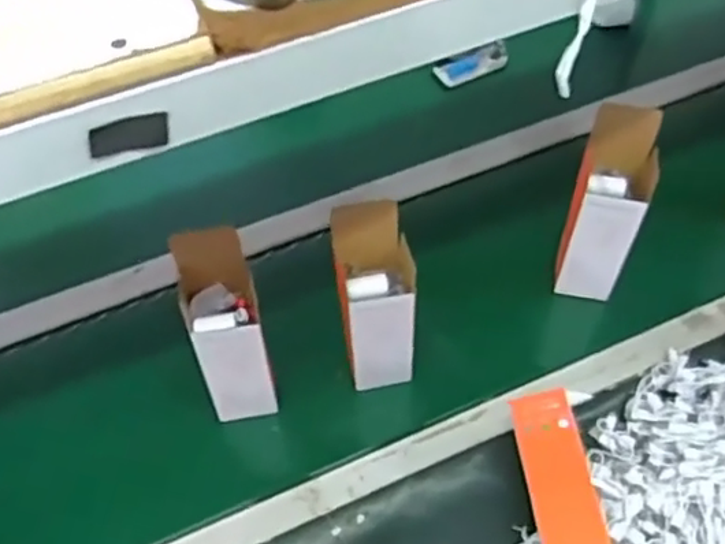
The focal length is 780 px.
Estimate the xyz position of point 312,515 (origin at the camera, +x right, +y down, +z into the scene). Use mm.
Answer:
(-50, 246, 780)

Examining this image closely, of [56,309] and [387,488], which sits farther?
[56,309]

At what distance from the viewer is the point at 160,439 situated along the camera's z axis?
0.885m

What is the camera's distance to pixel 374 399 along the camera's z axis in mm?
894

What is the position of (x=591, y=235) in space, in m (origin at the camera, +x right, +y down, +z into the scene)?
(0.247, -0.039, 0.834)

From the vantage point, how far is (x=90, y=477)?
90.5 cm

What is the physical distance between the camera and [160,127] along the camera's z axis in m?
0.384

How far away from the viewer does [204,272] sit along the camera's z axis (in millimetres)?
733

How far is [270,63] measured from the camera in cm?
40.5

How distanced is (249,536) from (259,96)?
0.510 metres

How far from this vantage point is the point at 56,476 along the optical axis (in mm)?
912

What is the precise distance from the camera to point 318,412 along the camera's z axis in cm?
86.5

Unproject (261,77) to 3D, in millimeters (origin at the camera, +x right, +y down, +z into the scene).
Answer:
(-52, -101, 405)

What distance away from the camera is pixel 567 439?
0.730m

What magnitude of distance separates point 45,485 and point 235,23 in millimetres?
729

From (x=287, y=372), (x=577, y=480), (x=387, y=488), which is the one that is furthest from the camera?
(x=287, y=372)

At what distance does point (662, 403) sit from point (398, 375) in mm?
281

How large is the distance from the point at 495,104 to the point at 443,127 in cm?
8.4

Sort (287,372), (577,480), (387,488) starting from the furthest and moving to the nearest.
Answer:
1. (287,372)
2. (387,488)
3. (577,480)

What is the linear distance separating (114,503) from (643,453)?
0.587 metres

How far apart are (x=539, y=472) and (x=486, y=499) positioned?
76mm
